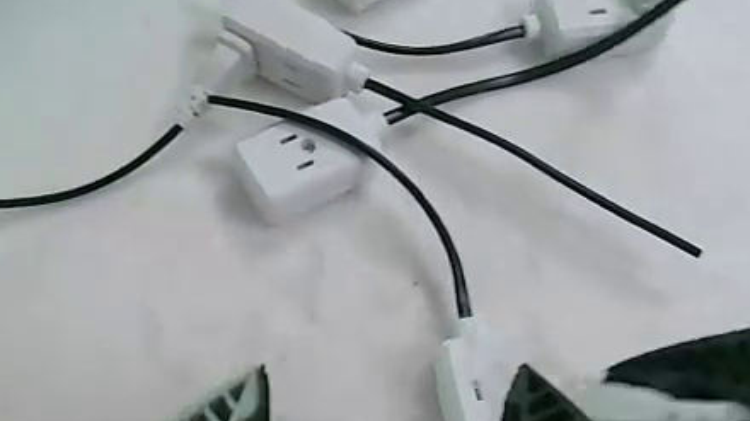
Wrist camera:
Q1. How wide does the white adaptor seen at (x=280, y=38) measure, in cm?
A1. ~3 centimeters

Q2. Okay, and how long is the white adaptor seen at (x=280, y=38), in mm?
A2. ~59 millimeters

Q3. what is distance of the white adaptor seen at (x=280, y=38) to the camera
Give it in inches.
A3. ~11 inches

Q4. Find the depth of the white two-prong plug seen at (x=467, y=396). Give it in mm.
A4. ~254 millimeters

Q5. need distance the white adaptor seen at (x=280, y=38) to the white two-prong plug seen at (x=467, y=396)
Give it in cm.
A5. ~14 centimeters

